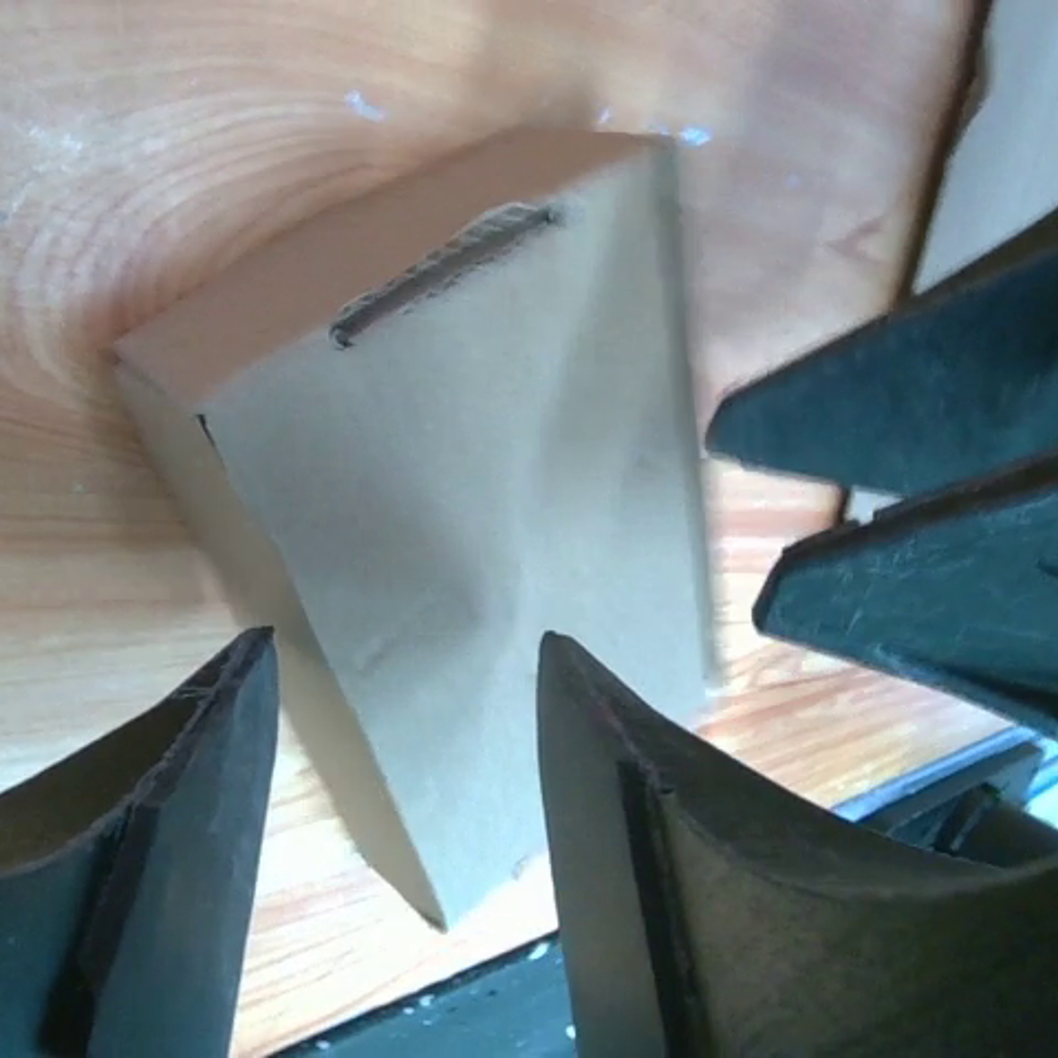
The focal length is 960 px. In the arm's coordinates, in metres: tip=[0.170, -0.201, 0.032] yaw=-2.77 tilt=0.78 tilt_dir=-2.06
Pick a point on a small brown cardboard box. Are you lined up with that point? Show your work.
Small brown cardboard box: at (413, 406)
Spot straight below the gripper: (405, 649)
Offset right in the image ≈ -0.001 m
Offset up in the image ≈ 0.040 m
Image right, in the arm's axes = (cos(yaw), sin(yaw)) = (cos(-2.77), sin(-2.77)) = (-0.932, -0.363)
Image up, in the arm's axes = (-sin(yaw), cos(yaw)) = (0.363, -0.932)
Move = offset right × image right + offset up × image up = -0.001 × (-0.932, -0.363) + 0.040 × (0.363, -0.932) = (0.015, -0.037) m
New position = tip + move = (0.170, -0.201) + (0.015, -0.037) = (0.185, -0.238) m
Length of the move = √(0.015² + (-0.037)²) = 0.040 m
Lined up (within 0.02 m)? 0.040 ≥ 0.02, so no
